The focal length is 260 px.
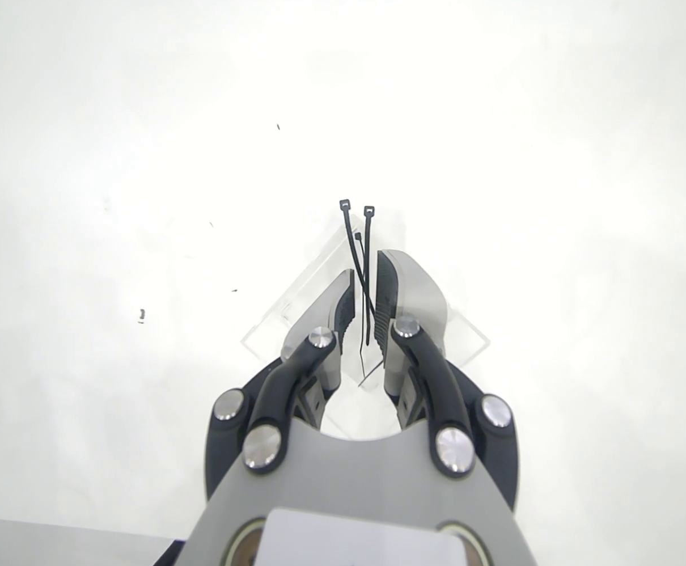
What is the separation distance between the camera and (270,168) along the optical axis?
160 mm

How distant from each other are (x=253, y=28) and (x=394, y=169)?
0.115m

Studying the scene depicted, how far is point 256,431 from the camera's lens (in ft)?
0.206

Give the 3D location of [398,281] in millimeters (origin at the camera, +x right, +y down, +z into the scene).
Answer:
(23, -1, 102)

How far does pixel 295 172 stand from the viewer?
158mm

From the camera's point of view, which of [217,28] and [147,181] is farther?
[147,181]

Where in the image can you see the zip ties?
(355, 244)

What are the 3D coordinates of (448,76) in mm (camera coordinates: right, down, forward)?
(59, -116, 130)

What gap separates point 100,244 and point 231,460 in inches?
8.14

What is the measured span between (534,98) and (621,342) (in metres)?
0.155

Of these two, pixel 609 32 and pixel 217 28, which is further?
pixel 217 28

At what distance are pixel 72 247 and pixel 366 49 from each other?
0.244m

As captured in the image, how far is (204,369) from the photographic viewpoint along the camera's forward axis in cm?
20.5

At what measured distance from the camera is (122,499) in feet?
0.821

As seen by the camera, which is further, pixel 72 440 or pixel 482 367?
pixel 72 440

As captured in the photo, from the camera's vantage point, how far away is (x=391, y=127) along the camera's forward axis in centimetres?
14.2

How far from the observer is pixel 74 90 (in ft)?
0.559

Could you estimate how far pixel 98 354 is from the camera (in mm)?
218
